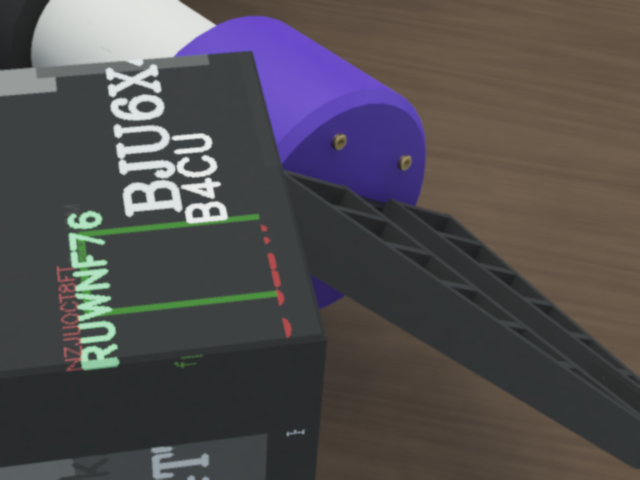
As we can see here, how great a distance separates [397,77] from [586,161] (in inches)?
3.46

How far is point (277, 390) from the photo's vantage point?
0.739ft

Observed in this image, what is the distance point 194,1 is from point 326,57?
0.695 feet

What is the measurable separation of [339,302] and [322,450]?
6.4cm

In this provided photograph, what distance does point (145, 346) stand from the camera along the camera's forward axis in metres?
0.21

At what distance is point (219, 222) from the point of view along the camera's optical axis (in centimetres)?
23.4

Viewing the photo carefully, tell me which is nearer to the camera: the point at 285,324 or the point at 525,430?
the point at 285,324

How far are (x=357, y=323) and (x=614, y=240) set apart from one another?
108 millimetres

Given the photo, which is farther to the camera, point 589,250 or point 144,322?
point 589,250

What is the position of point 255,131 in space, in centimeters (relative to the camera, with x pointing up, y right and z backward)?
(2.0, -1.2, -25.1)

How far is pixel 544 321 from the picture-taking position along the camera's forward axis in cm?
38.0

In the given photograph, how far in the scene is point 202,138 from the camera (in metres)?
0.25

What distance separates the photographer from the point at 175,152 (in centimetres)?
24.6

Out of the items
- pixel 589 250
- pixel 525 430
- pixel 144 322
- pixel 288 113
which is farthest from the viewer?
pixel 589 250

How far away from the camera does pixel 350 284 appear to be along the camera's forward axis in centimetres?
36.1

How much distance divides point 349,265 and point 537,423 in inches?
5.05

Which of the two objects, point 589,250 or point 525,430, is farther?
point 589,250

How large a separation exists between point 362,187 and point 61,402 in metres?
0.21

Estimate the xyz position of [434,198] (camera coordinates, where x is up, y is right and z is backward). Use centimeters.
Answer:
(1.6, 4.4, -53.1)

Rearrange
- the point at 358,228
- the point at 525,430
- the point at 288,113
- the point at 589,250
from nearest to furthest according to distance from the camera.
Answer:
the point at 358,228
the point at 288,113
the point at 525,430
the point at 589,250

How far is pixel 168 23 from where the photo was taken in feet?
1.46

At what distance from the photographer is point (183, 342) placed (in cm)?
21.6

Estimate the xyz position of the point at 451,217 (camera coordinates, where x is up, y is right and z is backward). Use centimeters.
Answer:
(0.7, 4.2, -44.1)
